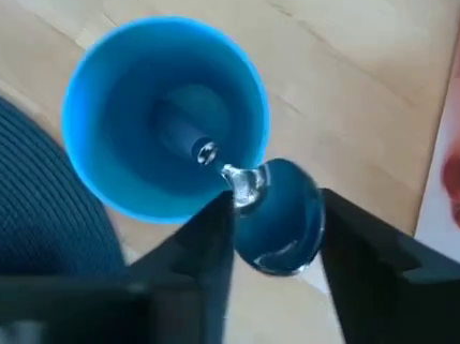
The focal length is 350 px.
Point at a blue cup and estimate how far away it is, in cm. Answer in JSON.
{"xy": [167, 59], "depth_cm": 17.2}
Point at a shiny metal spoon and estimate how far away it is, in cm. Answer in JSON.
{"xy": [277, 194], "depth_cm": 10.1}
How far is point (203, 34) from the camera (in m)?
0.135
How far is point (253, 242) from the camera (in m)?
0.095
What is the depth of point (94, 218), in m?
0.232
